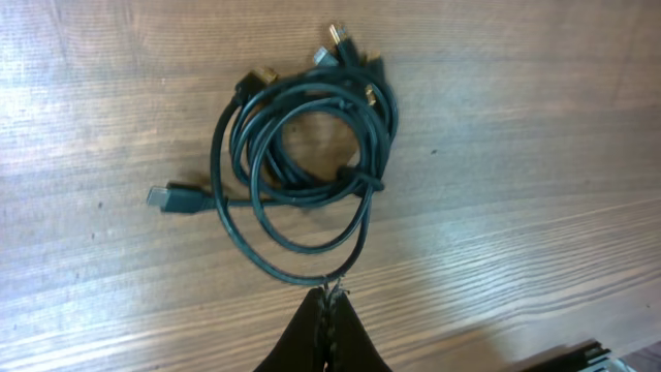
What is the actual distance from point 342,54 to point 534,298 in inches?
14.75

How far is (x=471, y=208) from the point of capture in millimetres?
328

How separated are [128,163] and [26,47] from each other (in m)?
0.080

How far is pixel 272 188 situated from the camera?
23.7cm

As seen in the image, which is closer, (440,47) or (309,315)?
(309,315)

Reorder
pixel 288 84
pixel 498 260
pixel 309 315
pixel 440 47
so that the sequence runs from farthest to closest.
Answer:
pixel 498 260, pixel 440 47, pixel 288 84, pixel 309 315

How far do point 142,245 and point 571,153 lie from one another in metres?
0.412

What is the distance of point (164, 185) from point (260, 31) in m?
0.123

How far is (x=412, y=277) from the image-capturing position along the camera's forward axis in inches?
13.03

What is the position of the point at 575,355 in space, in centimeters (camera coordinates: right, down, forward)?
(34.8, 24.0, 47.1)

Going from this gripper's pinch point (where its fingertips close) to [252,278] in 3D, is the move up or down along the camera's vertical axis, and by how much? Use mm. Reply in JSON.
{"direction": "down", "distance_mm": 41}

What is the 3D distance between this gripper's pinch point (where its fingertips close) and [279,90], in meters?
0.145

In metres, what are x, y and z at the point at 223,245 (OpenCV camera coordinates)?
(-0.083, 0.045, 0.257)

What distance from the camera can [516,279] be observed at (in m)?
0.384

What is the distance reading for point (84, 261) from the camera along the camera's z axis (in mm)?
229

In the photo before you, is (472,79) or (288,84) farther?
(472,79)

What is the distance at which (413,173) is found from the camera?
29.3cm

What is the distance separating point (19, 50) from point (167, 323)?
205 mm

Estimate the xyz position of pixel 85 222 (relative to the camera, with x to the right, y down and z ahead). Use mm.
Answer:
(-164, 24, 222)

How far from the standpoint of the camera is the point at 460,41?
270 millimetres

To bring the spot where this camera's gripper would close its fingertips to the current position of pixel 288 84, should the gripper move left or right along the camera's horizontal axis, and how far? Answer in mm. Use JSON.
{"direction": "left", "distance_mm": 25}

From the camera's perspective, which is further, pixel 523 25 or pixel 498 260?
pixel 498 260

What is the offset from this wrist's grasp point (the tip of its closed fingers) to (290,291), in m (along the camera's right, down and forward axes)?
(-0.034, 0.057, 0.195)

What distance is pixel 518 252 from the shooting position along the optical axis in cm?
37.2

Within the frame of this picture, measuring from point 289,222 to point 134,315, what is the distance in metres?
0.136

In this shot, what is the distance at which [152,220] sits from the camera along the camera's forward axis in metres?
0.235

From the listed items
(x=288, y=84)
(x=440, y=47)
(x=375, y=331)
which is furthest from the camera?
(x=375, y=331)
